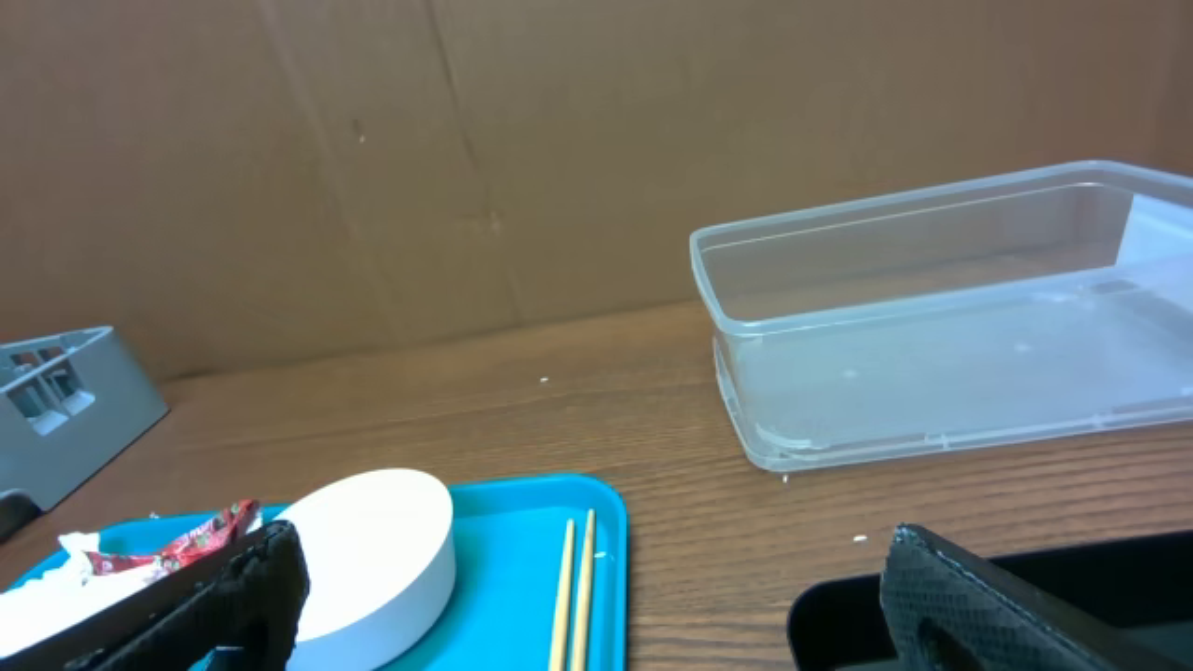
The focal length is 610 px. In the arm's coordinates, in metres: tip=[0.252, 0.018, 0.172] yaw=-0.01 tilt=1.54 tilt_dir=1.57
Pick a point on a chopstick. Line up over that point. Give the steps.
Chopstick: at (569, 534)
Spot straight below the gripper: below the picture
Offset right in the picture ≈ -0.052 m
Offset up in the picture ≈ 0.195 m
Picture right, in the arm's axes = (cos(yaw), sin(yaw)) = (cos(-0.01), sin(-0.01)) = (1.000, -0.010)
Picture up, in the arm's axes = (-sin(yaw), cos(yaw)) = (0.010, 1.000)
Move = offset right · picture right + offset up · picture up = -0.052 · (1.000, -0.010) + 0.195 · (0.010, 1.000) = (-0.050, 0.196) m
Target = tip + move = (0.252, 0.018) + (-0.050, 0.196) = (0.202, 0.214) m
Length of the move = √((-0.050)² + 0.196²) = 0.202 m
Lined up already (within 0.02 m)? 0.202 ≥ 0.02, so no
